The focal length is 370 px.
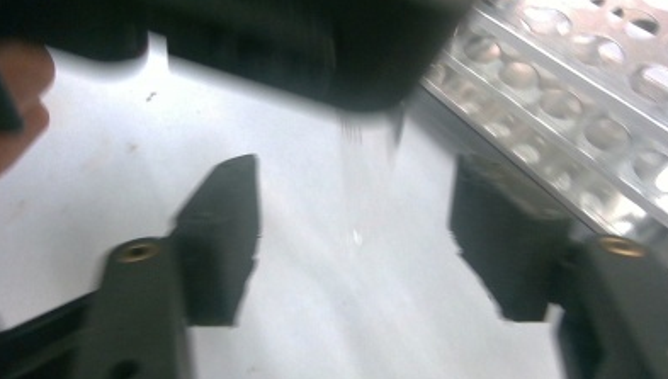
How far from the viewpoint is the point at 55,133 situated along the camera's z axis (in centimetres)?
22.8

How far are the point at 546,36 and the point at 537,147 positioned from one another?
0.188 ft

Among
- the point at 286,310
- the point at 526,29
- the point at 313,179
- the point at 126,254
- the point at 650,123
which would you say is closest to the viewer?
the point at 126,254

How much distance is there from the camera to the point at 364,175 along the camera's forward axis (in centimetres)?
20.6

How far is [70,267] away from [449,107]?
0.223 metres

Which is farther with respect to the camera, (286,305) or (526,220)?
(286,305)

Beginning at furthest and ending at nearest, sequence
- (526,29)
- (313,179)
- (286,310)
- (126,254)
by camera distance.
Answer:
(313,179) → (286,310) → (526,29) → (126,254)

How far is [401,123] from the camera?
223 mm

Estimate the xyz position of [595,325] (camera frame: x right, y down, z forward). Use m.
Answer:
(0.044, 0.023, 0.063)

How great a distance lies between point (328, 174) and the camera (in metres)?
0.208

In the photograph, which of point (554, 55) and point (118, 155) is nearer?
point (554, 55)

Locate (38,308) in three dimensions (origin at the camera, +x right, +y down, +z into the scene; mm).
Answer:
(-144, 58, 177)

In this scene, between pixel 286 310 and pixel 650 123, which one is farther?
pixel 286 310

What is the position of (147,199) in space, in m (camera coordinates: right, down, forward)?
(-0.104, 0.006, 0.204)

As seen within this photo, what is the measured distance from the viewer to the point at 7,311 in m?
0.177

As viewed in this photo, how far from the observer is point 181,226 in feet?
0.235

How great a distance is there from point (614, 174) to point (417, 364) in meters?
0.115

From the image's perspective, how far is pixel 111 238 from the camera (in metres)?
0.193

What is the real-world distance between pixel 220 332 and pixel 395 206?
10.6 cm

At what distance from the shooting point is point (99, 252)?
19.0cm

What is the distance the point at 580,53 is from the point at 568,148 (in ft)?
0.136

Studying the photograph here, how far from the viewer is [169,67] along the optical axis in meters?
0.253
